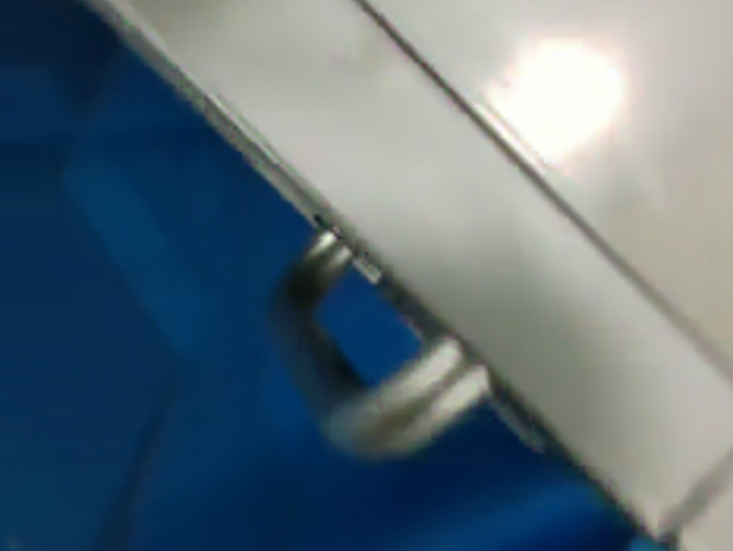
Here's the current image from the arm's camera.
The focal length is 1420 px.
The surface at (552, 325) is twenty-seven centimetres above the work surface.
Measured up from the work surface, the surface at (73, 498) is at zero centimetres.
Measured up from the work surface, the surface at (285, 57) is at twenty-seven centimetres.
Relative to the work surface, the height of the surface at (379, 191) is twenty-seven centimetres.
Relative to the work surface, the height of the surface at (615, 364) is twenty-seven centimetres.
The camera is forty-six centimetres above the work surface.
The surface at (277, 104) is twenty-seven centimetres above the work surface.
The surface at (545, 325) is twenty-seven centimetres above the work surface.
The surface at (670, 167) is twenty-eight centimetres above the work surface.
